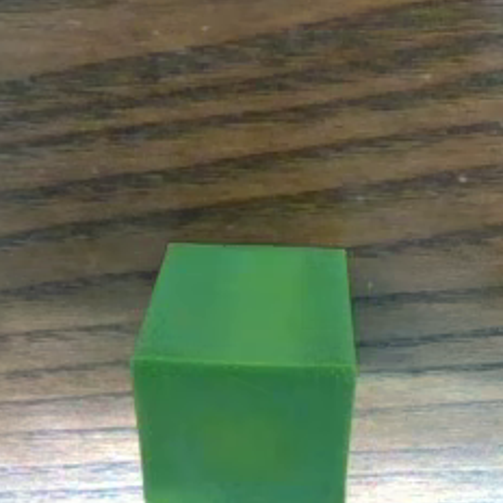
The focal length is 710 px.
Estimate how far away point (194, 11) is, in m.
0.088
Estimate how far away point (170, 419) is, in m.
0.084
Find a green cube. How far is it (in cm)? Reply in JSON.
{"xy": [246, 341], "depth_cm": 8.4}
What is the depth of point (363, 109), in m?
0.093
